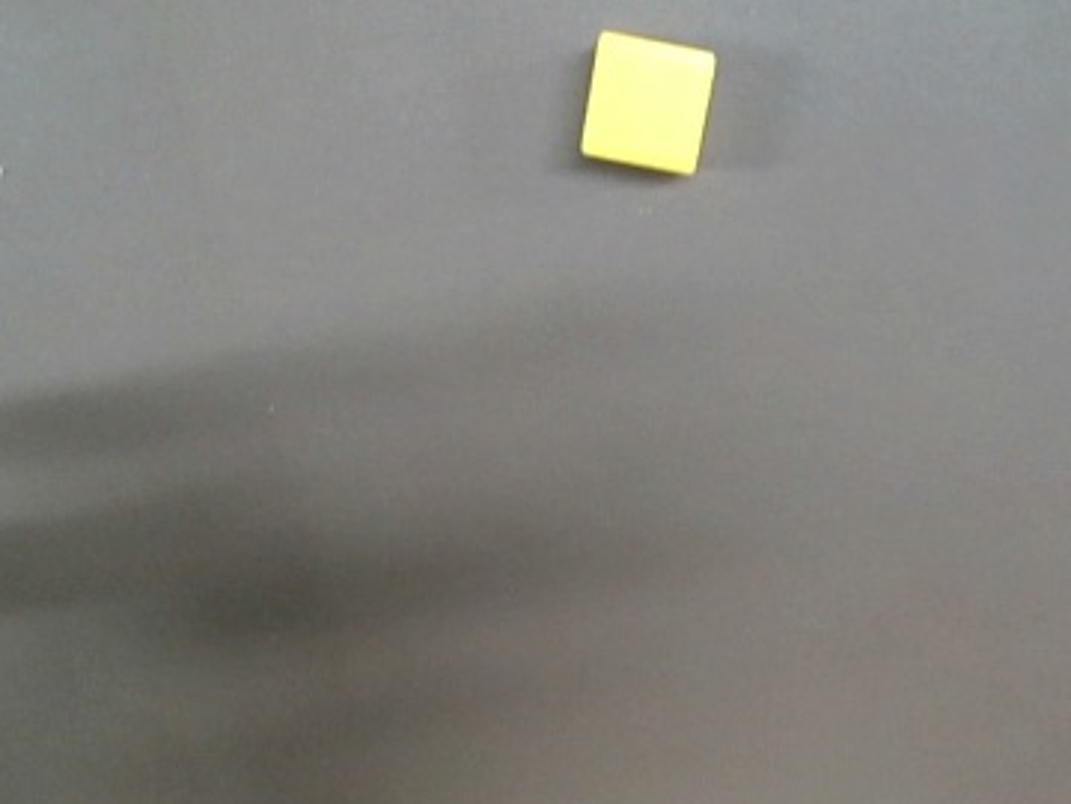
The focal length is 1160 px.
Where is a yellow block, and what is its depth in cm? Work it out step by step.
Pixel: (647, 117)
Opposite edges: (636, 166), (658, 43)
Size in pixels = sqrt((658 - 636)^2 + (166 - 43)^2) = 125 px
True size ≈ 5.1 cm
Depth = focal length * true size / size in pixels = 1160 * 5.1 / 125 = 47.3 cm
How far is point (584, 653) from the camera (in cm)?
62.6
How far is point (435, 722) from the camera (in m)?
0.641
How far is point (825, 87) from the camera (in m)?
0.527
